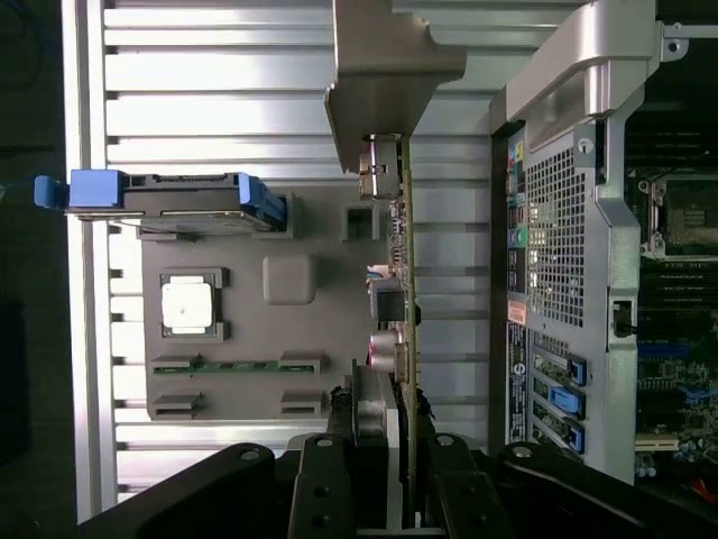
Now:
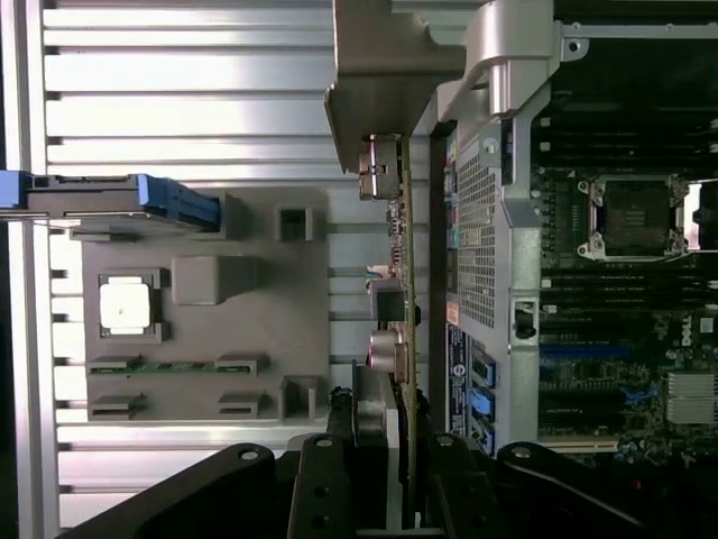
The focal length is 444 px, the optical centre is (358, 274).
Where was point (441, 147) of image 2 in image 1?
[503, 147]
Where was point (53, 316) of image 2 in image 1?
[111, 315]
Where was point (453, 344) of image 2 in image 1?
[514, 343]
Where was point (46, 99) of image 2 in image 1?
[106, 98]
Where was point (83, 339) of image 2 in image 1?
[142, 339]
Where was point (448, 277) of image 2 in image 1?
[510, 277]
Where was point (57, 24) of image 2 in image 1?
[116, 23]
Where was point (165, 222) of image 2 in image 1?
[248, 222]
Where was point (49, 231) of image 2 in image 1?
[109, 230]
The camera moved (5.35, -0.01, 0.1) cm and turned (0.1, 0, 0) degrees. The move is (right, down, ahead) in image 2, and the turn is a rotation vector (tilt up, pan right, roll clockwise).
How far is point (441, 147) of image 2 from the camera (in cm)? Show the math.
Same point in image 1: (503, 147)
Lens distortion: small
With the camera's turn undone = (503, 147) rotated by (-0.1, 0, 0) degrees = (503, 148)
Disparity in x = 503 - 441 = 62 px
Pixels from centre = 503 - 358 = 145 px
Depth = (focal length × move right - pixels from centre × move ahead) / disparity = (444 × 5.35 - 145 × 0.1) / 62 = (2375.4 - 14.5) / 62 = 2360.9 / 62 = 38.1 cm
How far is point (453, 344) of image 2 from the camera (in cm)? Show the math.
Same point in image 1: (514, 343)
Lens distortion: small
With the camera's turn undone = (514, 343) rotated by (-0.1, 0, 0) degrees = (514, 344)
Disparity in x = 514 - 453 = 61 px
Pixels from centre = 514 - 358 = 156 px
Depth = (focal length × move right - pixels from centre × move ahead) / disparity = (444 × 5.35 - 156 × 0.1) / 61 = (2375.4 - 15.6) / 61 = 2359.8 / 61 = 38.7 cm
